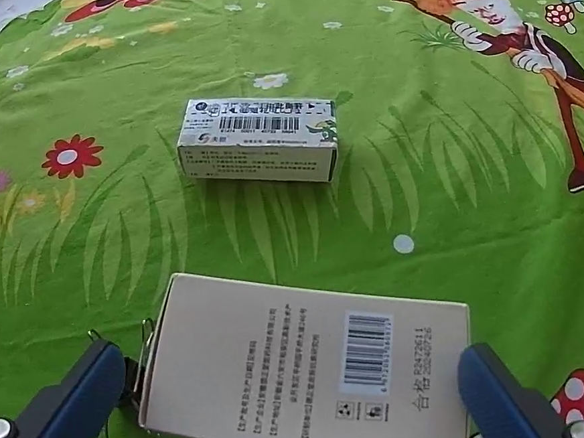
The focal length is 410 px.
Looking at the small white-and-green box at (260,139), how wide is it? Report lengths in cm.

4.0 cm

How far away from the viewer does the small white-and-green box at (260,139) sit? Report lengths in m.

0.184 m

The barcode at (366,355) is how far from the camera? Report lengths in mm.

116 mm

